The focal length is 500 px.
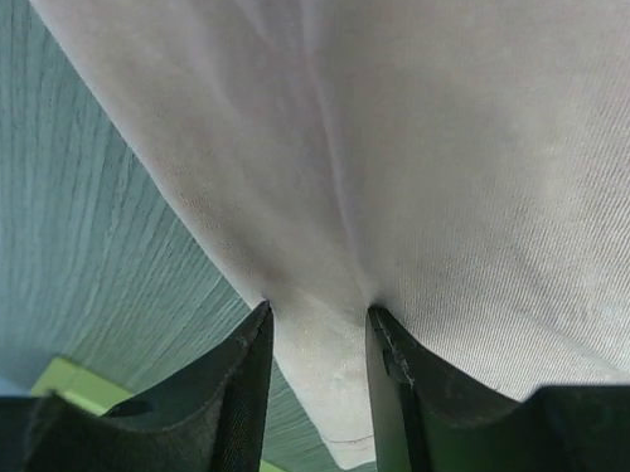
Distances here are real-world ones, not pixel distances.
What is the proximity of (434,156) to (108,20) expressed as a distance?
7.3cm

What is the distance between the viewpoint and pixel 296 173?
0.120 metres

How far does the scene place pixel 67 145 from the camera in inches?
5.42

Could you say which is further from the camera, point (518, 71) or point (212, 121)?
point (212, 121)

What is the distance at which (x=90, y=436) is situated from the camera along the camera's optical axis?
38 millimetres

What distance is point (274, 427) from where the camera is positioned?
25.7cm

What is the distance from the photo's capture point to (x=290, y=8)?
0.089 metres

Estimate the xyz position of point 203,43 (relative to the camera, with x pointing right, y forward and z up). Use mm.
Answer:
(-22, 102, 39)

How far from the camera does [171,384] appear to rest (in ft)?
0.283

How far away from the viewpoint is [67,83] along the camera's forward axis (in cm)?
12.0

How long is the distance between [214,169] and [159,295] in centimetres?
7.8

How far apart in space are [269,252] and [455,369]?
0.069 m

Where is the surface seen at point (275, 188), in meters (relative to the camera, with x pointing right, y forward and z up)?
(-0.010, 0.126, 0.012)

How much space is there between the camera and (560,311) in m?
0.123

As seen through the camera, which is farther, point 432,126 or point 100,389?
point 100,389

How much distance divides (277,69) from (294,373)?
119mm

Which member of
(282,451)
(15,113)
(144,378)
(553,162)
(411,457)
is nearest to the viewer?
(411,457)

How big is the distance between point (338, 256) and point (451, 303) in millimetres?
34

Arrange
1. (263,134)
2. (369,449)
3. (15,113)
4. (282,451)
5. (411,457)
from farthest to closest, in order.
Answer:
(282,451)
(369,449)
(15,113)
(263,134)
(411,457)

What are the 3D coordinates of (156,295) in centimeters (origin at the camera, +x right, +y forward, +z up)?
(-5.9, 18.7, -2.2)

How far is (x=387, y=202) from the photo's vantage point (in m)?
0.117

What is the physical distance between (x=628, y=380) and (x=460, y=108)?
0.096m
